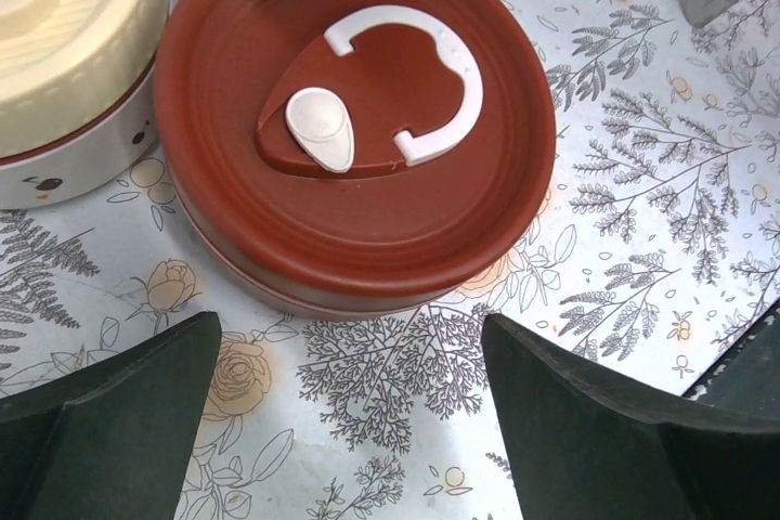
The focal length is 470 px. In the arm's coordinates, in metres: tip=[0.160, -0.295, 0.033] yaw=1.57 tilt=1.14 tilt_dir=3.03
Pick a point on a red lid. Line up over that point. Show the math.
Red lid: pixel (364, 238)
Where the gripper would land: (351, 323)
Error right in the picture ~ -0.005 m (measured in the arm's xy plane; from this camera angle, the point appears right of the landing spot)
Error up in the picture ~ 0.017 m
Picture right, in the arm's axes = (cos(yaw), sin(yaw)) = (cos(1.57), sin(1.57)) = (0.001, 1.000)
Picture up, in the arm's axes = (-sin(yaw), cos(yaw)) = (-1.000, 0.001)
Move = error right * picture right + error up * picture up = -0.005 * (0.001, 1.000) + 0.017 * (-1.000, 0.001) = (-0.017, -0.005) m
New position = tip + move = (0.160, -0.295) + (-0.017, -0.005) = (0.143, -0.300) m
Length of the move = sqrt((-0.017)**2 + (-0.005)**2) = 0.018 m
Lined up before moving (within 0.02 m)? 0.018 < 0.02, so yes
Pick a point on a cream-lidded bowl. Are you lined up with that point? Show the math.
Cream-lidded bowl: pixel (26, 124)
Where the gripper would land: (351, 323)
Error right in the picture ~ -0.089 m
Error up in the picture ~ 0.043 m
Picture right, in the arm's axes = (cos(yaw), sin(yaw)) = (cos(1.57), sin(1.57)) = (0.001, 1.000)
Picture up, in the arm's axes = (-sin(yaw), cos(yaw)) = (-1.000, 0.001)
Move = error right * picture right + error up * picture up = -0.089 * (0.001, 1.000) + 0.043 * (-1.000, 0.001) = (-0.043, -0.089) m
New position = tip + move = (0.160, -0.295) + (-0.043, -0.089) = (0.117, -0.384) m
Length of the move = sqrt((-0.043)**2 + (-0.089)**2) = 0.099 m
Lined up (within 0.02 m)? 0.099 >= 0.02, so no
